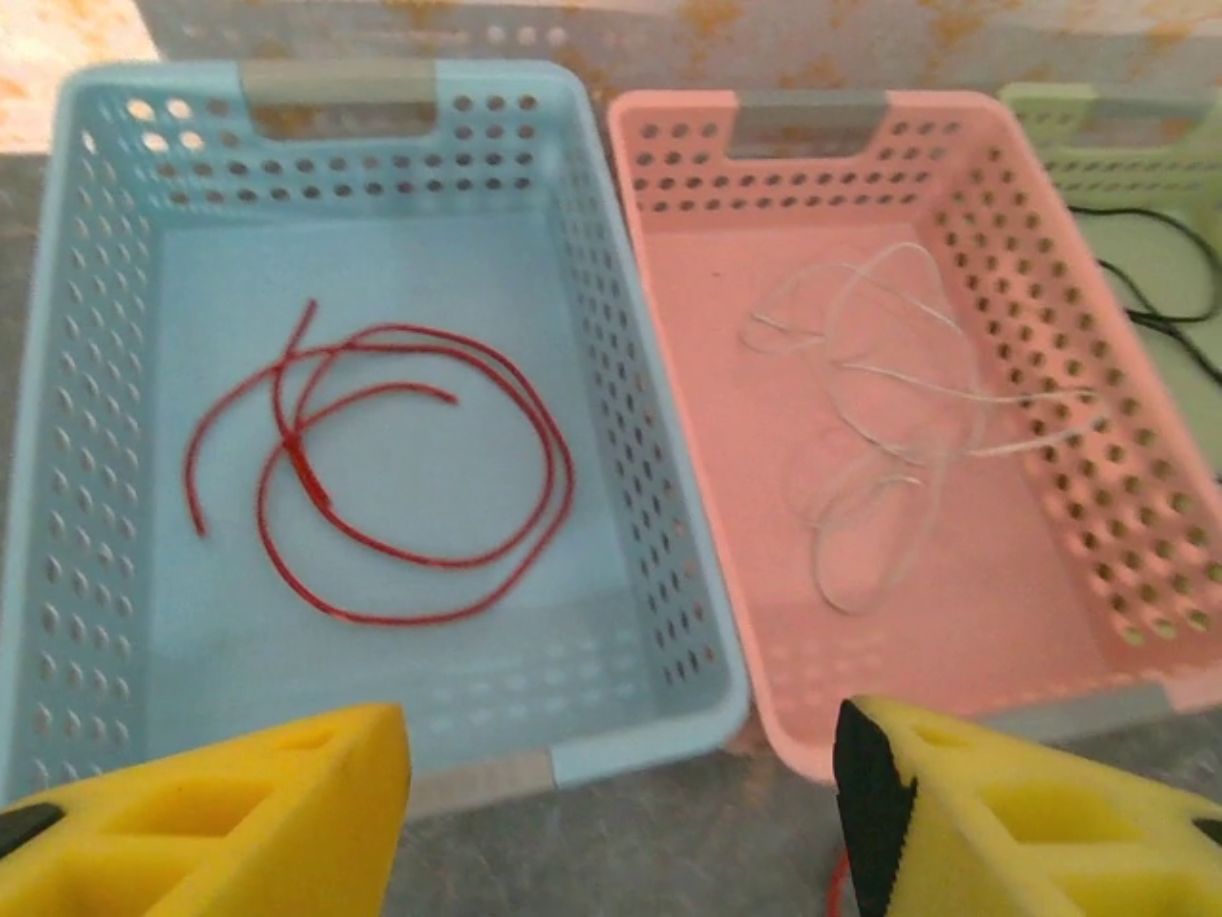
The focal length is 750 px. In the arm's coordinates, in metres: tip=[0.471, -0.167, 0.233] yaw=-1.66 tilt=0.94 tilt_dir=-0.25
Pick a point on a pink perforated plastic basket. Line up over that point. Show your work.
Pink perforated plastic basket: pixel (993, 612)
Going straight down, the gripper lands at: (517, 796)
Gap right in the image ≈ 0.222 m
Gap up in the image ≈ 0.082 m
Image right, in the arm's axes = (cos(yaw), sin(yaw)) = (cos(-1.66), sin(-1.66)) = (-0.089, -0.996)
Image up, in the arm's axes = (-sin(yaw), cos(yaw)) = (0.996, -0.089)
Move = gap right * image right + gap up * image up = 0.222 * (-0.089, -0.996) + 0.082 * (0.996, -0.089) = (0.062, -0.228) m
New position = tip + move = (0.471, -0.167) + (0.062, -0.228) = (0.533, -0.395) m
Length of the move = sqrt(0.062^2 + (-0.228)^2) = 0.236 m
Already lined up (within 0.02 m)? 0.236 >= 0.02, so no
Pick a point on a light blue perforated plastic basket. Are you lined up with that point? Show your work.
Light blue perforated plastic basket: pixel (478, 631)
Going straight down, the gripper lands at: (517, 796)
Gap right in the image ≈ -0.012 m
Gap up in the image ≈ 0.065 m
Image right, in the arm's axes = (cos(yaw), sin(yaw)) = (cos(-1.66), sin(-1.66)) = (-0.089, -0.996)
Image up, in the arm's axes = (-sin(yaw), cos(yaw)) = (0.996, -0.089)
Move = gap right * image right + gap up * image up = -0.012 * (-0.089, -0.996) + 0.065 * (0.996, -0.089) = (0.066, 0.006) m
New position = tip + move = (0.471, -0.167) + (0.066, 0.006) = (0.537, -0.161) m
Length of the move = sqrt(0.066^2 + 0.006^2) = 0.066 m
Lined up (within 0.02 m)? 0.066 >= 0.02, so no
